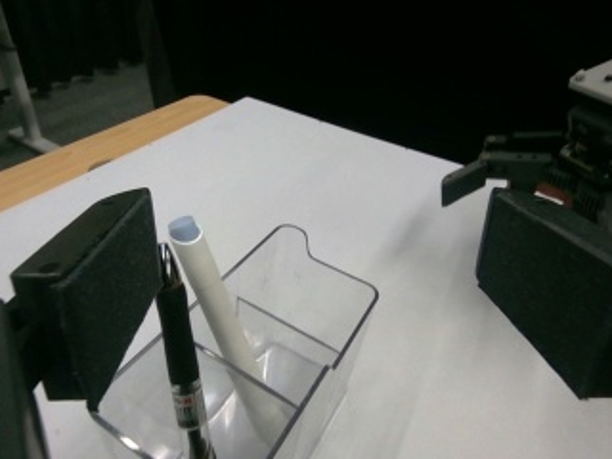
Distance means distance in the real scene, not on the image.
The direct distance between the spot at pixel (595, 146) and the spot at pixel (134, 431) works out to 312 millimetres.
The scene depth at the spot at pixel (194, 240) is 155 millimetres.
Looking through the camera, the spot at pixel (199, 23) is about 1099 millimetres away.
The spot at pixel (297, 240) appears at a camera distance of 223 millimetres.
